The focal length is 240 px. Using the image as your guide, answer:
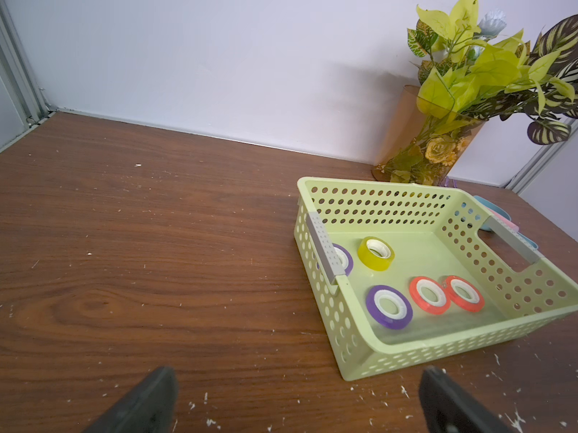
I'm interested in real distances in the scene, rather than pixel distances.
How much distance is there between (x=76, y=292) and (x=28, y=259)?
6.4 cm

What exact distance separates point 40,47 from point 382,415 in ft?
2.26

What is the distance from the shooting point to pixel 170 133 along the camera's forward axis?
502 millimetres

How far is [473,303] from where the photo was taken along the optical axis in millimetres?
317

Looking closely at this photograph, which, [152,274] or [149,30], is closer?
[152,274]

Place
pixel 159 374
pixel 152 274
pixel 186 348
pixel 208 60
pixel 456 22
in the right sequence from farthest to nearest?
pixel 208 60 → pixel 456 22 → pixel 152 274 → pixel 186 348 → pixel 159 374

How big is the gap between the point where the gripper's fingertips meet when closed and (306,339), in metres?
0.16

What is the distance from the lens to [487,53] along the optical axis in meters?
0.35

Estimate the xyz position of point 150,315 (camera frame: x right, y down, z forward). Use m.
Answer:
(-0.128, 0.087, 0.227)

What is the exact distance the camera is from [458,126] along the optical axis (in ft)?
1.40

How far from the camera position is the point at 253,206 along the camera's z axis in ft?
1.26

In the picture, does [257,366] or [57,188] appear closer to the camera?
[257,366]

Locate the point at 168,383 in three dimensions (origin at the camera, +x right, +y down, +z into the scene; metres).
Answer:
(-0.043, 0.057, 0.086)

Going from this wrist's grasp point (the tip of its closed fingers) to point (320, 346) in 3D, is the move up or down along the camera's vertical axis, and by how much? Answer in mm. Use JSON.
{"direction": "down", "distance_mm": 66}

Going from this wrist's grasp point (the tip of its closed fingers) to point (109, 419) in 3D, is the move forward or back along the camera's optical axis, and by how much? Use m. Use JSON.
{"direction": "back", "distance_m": 0.025}

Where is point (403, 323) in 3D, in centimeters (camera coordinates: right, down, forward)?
(13.3, 11.6, 26.9)

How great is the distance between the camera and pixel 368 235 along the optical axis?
0.38 metres

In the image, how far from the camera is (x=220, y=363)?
0.21 m

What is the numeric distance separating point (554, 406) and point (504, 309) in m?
0.11

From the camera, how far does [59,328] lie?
205 mm

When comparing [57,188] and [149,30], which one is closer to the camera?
[57,188]

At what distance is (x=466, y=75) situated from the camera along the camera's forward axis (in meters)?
0.39

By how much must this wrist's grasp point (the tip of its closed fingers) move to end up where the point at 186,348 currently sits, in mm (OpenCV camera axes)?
(-94, 52, 120)

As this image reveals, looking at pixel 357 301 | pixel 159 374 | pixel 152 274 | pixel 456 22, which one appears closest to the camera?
pixel 159 374

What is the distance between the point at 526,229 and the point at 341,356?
2.052 ft

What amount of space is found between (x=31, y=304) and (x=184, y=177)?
23.2 cm

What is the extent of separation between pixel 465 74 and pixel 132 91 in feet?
1.90
